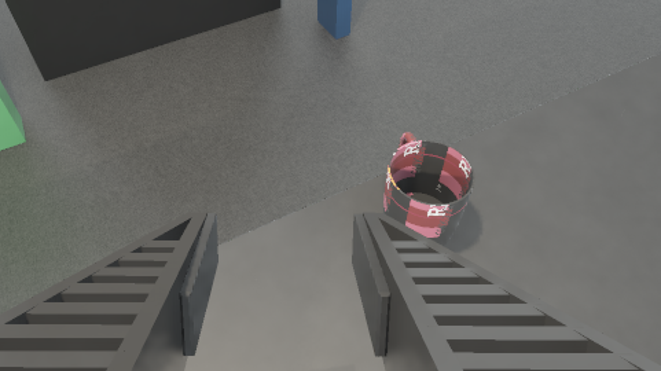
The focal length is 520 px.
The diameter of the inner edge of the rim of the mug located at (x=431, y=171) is 3 inches.
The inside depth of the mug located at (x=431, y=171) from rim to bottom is 3 inches.
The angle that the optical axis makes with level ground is 52°.
